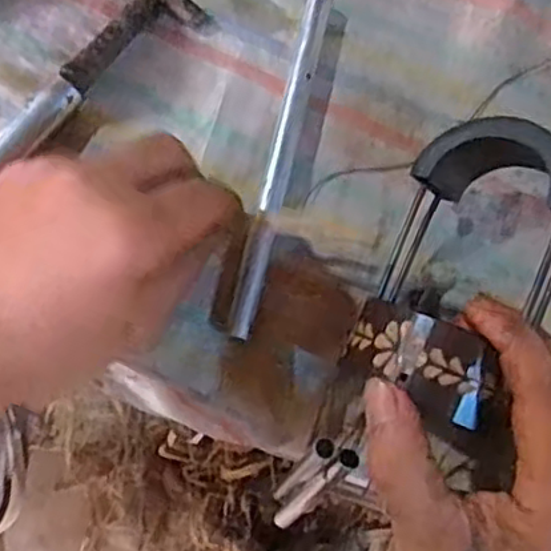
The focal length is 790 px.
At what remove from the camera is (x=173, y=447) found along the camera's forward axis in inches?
32.25

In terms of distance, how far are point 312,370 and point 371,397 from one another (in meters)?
0.057

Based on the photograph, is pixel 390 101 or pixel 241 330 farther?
pixel 390 101

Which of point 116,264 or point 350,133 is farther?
point 350,133

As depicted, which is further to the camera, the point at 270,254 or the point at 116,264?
the point at 270,254

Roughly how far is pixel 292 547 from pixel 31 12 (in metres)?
0.623

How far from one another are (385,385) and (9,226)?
0.146 m

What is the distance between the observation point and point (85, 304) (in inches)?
10.42

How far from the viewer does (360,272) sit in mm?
357

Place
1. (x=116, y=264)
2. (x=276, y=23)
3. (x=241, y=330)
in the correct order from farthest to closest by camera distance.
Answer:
(x=276, y=23) > (x=241, y=330) > (x=116, y=264)

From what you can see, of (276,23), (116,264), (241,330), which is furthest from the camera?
(276,23)

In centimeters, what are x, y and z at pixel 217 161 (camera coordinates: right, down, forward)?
(-2.7, -5.3, 36.3)

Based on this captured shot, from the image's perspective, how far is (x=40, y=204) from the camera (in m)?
0.269

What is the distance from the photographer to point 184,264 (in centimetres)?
30.4

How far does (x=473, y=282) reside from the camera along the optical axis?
1.206ft

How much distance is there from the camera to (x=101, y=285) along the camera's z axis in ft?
0.867

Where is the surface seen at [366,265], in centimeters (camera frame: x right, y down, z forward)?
(4.1, -0.5, 35.9)

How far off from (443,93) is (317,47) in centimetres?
6.5

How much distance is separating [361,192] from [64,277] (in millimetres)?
160

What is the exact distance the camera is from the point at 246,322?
34.4 cm

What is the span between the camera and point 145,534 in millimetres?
845

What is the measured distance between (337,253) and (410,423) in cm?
9.6

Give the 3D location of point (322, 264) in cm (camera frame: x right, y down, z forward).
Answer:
(2.1, -0.5, 35.7)
